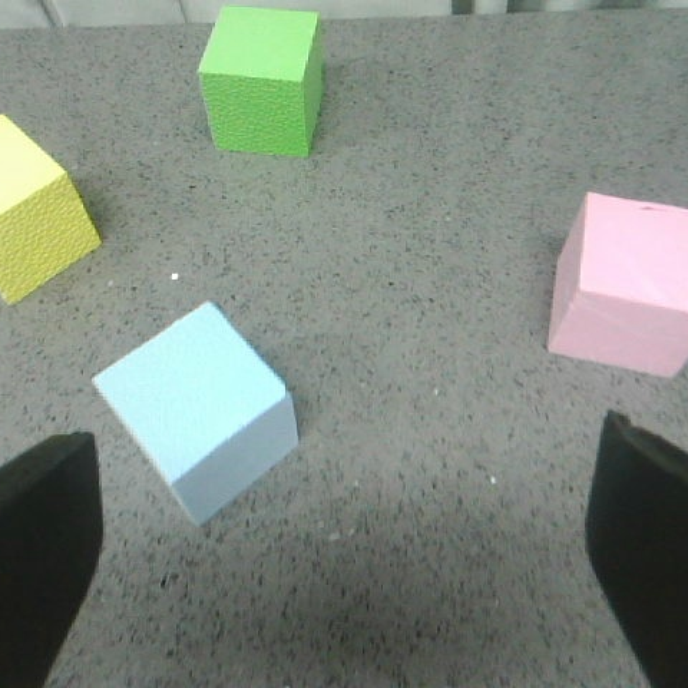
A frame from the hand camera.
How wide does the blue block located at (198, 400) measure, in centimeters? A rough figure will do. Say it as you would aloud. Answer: six centimetres
